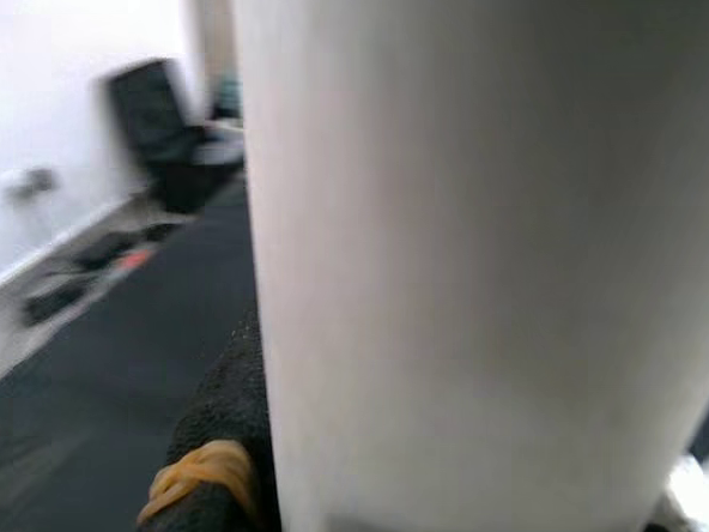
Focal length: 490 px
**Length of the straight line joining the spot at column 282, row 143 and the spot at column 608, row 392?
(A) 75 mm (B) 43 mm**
B

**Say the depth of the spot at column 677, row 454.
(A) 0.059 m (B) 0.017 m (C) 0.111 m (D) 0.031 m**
A

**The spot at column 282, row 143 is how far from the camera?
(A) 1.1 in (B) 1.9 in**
B

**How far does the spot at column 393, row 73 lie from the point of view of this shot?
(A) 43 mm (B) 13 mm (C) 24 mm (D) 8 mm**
A

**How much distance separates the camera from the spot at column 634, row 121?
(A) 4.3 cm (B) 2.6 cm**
A

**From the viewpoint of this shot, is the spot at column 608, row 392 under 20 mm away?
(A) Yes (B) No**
B

